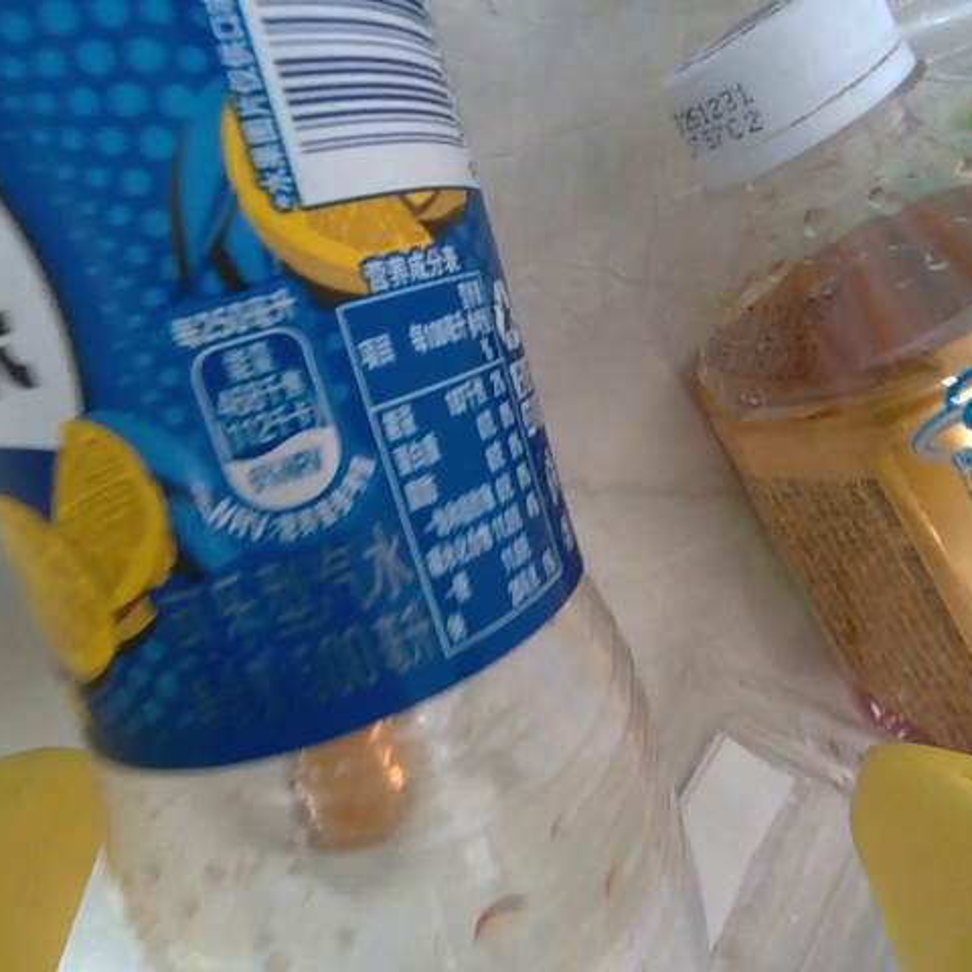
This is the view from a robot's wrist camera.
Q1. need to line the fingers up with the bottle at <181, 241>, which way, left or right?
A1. Left

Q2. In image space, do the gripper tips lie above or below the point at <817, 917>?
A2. Above

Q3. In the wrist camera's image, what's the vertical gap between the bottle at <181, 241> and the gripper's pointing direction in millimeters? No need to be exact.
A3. Up 63 mm

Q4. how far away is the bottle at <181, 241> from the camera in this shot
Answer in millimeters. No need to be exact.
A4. About 57 mm

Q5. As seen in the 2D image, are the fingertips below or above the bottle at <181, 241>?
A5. Below

